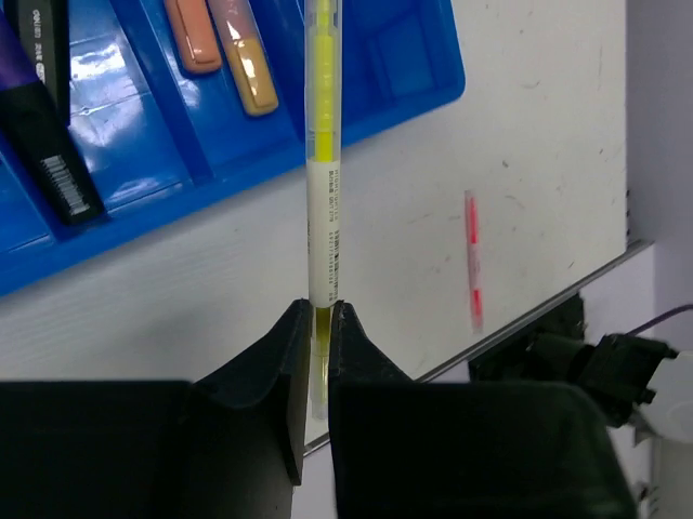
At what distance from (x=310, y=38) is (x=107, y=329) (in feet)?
0.779

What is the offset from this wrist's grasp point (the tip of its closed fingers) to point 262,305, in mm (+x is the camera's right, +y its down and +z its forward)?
(-52, 15, 172)

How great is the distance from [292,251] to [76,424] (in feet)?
0.973

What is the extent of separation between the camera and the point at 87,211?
0.236m

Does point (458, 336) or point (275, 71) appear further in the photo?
point (458, 336)

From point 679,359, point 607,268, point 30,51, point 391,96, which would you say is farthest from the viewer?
point 607,268

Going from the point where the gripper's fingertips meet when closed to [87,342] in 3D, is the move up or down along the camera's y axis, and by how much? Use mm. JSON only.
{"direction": "down", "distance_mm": 33}

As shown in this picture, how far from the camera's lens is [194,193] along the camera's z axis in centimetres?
20.7

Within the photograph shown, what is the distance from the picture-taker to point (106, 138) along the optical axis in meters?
0.246

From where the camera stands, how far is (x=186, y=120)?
0.264 m

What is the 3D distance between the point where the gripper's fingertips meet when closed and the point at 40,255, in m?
0.125

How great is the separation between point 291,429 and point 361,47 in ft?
1.017

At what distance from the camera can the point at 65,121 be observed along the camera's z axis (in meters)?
0.227

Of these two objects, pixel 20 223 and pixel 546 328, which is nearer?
pixel 20 223

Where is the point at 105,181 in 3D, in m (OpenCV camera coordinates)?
(-0.138, -0.049, 0.249)

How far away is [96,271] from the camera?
26.1cm

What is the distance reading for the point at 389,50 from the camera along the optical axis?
0.316m

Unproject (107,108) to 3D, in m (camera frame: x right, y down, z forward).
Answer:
(-0.134, -0.090, 0.244)

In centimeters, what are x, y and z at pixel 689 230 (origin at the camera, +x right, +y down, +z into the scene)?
(48.1, -4.5, 57.6)

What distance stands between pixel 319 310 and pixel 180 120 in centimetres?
19.0

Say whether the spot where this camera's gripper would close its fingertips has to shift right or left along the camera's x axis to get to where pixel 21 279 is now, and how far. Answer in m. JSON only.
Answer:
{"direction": "left", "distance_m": 0.129}

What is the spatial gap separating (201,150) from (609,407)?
0.412 metres

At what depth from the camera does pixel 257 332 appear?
0.324 m

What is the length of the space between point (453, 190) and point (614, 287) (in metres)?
0.346

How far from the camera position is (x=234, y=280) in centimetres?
30.7

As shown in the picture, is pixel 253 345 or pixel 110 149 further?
pixel 110 149

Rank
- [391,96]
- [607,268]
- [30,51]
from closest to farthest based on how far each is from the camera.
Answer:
[30,51]
[391,96]
[607,268]
